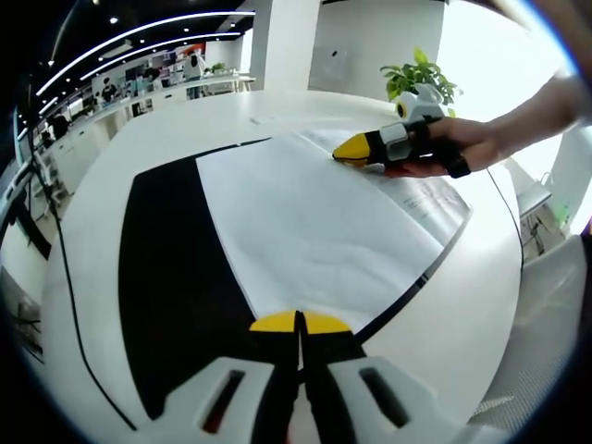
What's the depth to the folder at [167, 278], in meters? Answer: 0.126
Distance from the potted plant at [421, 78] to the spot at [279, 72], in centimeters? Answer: 231.9
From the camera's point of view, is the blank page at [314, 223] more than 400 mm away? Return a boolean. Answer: False
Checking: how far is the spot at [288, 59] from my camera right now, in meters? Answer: 2.033
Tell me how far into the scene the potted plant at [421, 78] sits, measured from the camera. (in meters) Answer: 0.534
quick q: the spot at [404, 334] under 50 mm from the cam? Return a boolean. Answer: False
